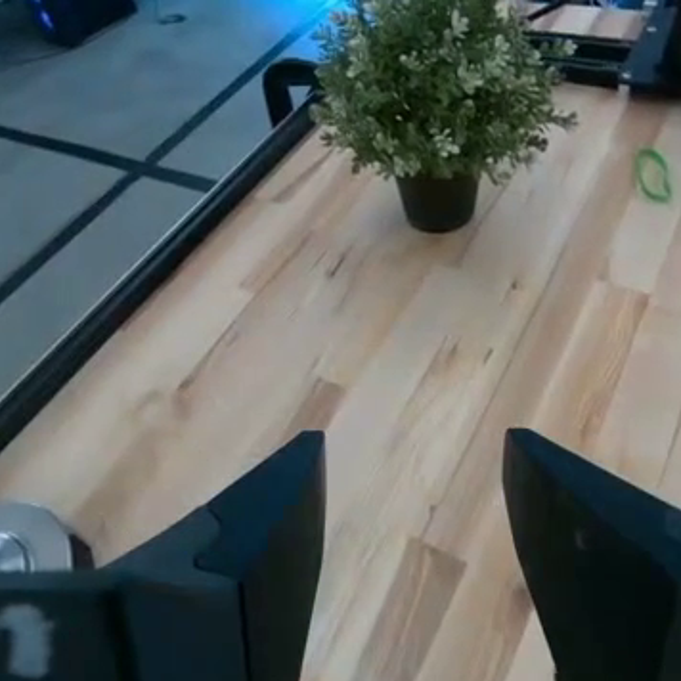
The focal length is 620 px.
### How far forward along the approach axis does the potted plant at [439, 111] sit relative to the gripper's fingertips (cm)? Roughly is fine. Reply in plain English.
The along-axis distance from the fingertips to the potted plant at [439, 111] works out to 37 centimeters.

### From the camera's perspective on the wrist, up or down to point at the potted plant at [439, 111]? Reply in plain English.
From the wrist cam's viewpoint, getting the tool on the potted plant at [439, 111] means going up.

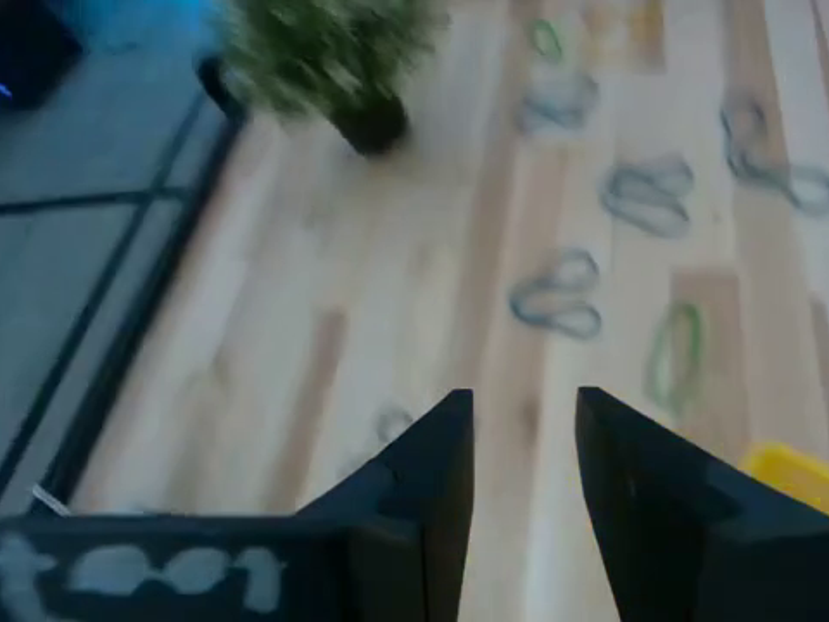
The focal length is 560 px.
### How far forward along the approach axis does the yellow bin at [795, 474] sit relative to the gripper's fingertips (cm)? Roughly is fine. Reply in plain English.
The along-axis distance from the fingertips to the yellow bin at [795, 474] works out to 15 centimeters.

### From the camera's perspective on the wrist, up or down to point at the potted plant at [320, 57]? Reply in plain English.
From the wrist cam's viewpoint, getting the tool on the potted plant at [320, 57] means going up.

